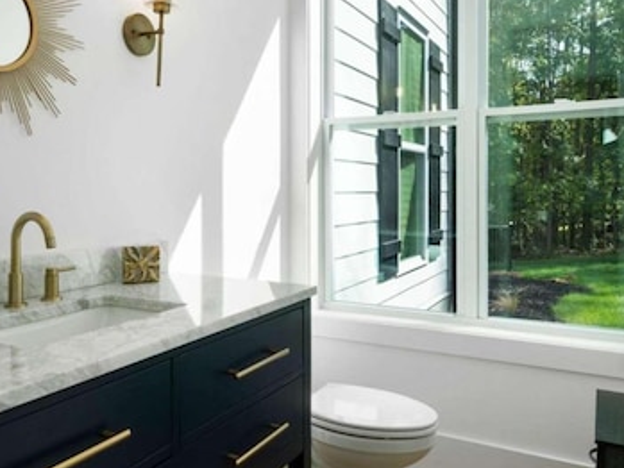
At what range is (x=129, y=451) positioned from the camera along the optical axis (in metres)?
1.14

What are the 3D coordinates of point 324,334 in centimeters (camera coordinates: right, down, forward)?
(5, 47, 288)

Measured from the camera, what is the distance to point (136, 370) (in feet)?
3.76

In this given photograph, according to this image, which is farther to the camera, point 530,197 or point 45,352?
point 530,197

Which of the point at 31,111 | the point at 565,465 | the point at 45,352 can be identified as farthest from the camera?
the point at 565,465

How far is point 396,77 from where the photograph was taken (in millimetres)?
2936

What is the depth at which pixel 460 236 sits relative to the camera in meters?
2.76

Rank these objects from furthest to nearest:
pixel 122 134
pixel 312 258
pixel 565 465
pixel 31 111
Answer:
pixel 312 258 → pixel 565 465 → pixel 122 134 → pixel 31 111

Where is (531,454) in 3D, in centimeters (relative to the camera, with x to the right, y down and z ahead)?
(85, 86, 251)

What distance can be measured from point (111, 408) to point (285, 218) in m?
1.94

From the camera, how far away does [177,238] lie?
2221mm

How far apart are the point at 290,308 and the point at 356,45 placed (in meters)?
1.73

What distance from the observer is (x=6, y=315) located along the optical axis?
56.1 inches

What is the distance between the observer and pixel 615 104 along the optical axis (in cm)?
245

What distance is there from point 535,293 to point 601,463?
0.96 meters

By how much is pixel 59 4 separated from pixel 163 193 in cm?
74

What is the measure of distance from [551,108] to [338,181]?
1.00 metres

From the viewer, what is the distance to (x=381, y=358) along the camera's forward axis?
2.77 metres

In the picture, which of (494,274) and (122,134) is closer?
(122,134)

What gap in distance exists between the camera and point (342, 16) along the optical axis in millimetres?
2994

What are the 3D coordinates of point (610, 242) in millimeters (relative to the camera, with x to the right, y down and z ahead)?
(1183, 25, 2527)

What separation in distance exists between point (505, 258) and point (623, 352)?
0.57m

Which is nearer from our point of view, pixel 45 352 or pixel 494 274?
pixel 45 352
